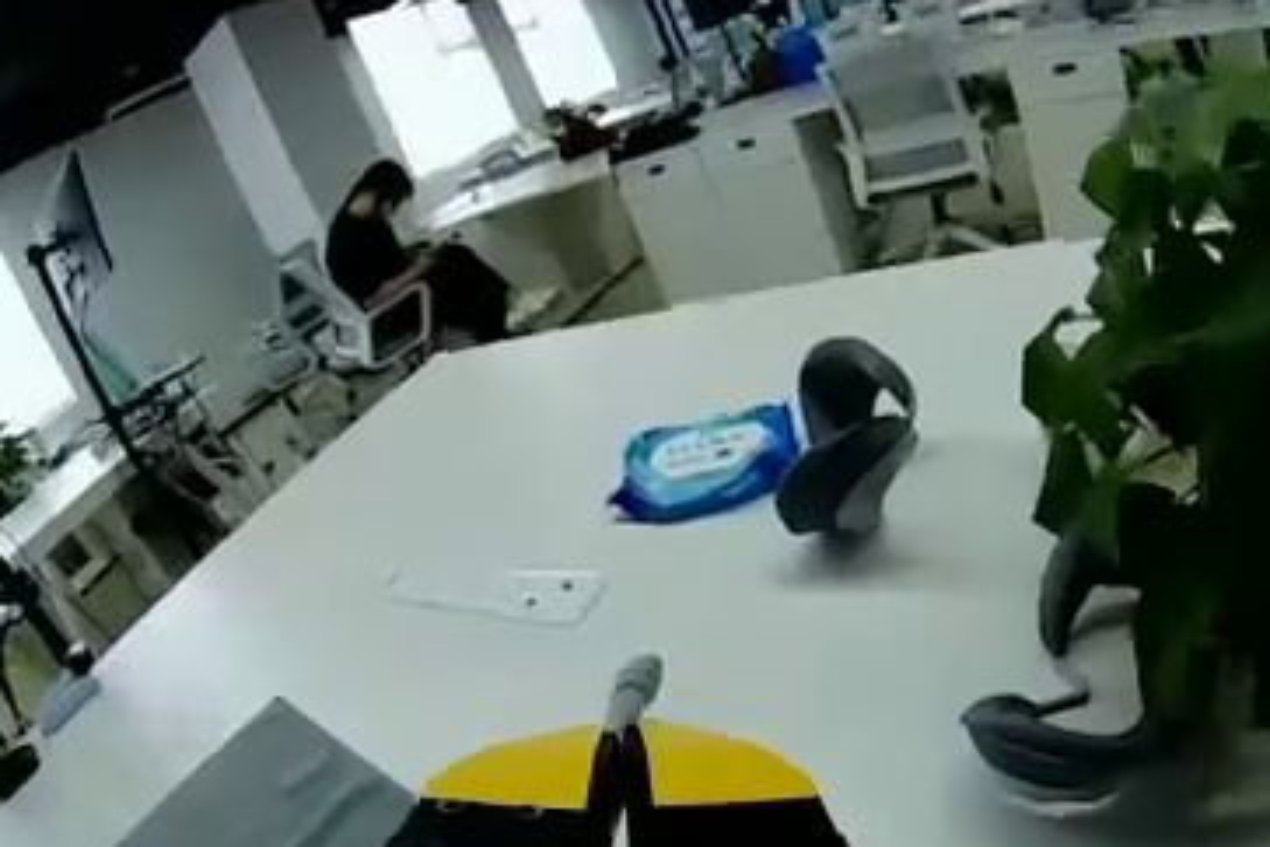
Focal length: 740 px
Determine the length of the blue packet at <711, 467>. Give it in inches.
6.6in
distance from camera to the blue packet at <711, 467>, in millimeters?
655mm
